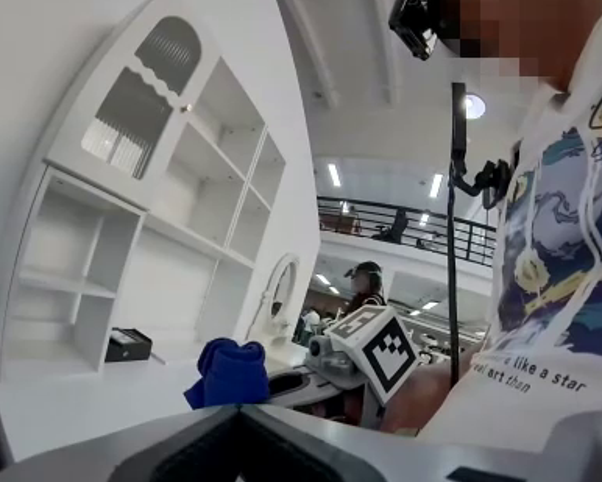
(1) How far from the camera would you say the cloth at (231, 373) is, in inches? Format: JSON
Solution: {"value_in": 6.3}
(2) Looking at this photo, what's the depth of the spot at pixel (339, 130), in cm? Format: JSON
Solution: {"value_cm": 512.6}
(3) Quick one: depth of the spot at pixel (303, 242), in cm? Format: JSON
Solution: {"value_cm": 247.0}
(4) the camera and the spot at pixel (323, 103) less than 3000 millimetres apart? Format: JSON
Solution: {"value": false}
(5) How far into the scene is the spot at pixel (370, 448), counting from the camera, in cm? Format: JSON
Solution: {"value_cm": 5.8}
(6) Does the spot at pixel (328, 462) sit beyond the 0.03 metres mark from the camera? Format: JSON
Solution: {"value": true}
